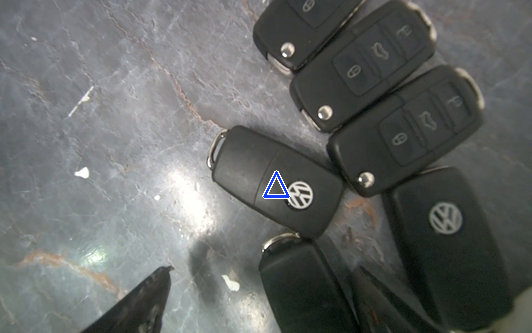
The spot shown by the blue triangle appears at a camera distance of 9 cm.
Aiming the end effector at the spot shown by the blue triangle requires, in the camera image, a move up.
